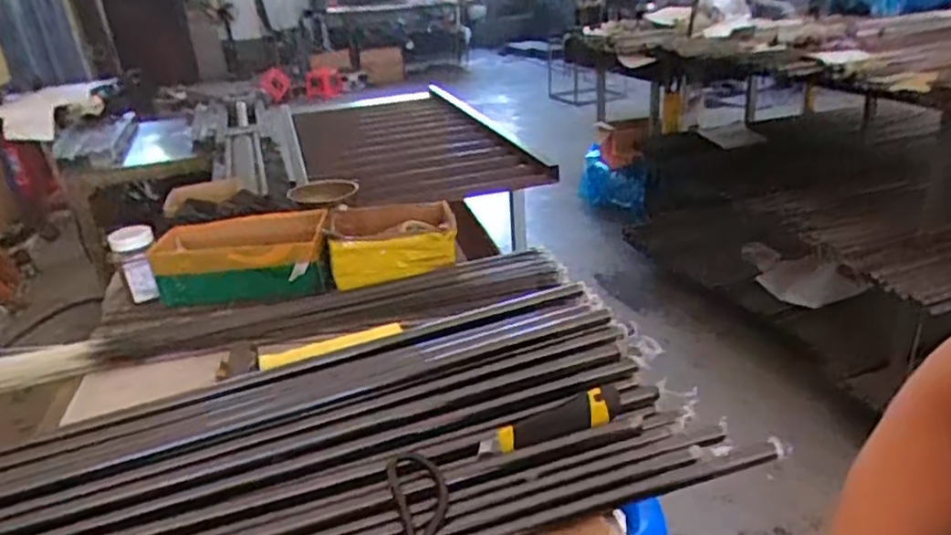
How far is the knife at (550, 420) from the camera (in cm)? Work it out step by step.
Edges: (480, 446), (620, 399)
True span parallel to the image plane ≈ 15.6 cm
Span in the image = sqrt((620 - 480)^2 + (446 - 399)^2) = 148 px
Focal length ≈ 670 px
Distance = focal length * true span / span in the image = 670 * 15.6 / 148 = 70.6 cm
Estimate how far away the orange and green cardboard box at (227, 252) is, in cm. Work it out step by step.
Edges: (149, 265), (325, 249)
True span parallel to the image plane ≈ 29.8 cm
Span in the image = sqrt((325 - 149)^2 + (265 - 249)^2) = 177 px
Distance = focal length * true span / span in the image = 670 * 29.8 / 177 = 112.8 cm
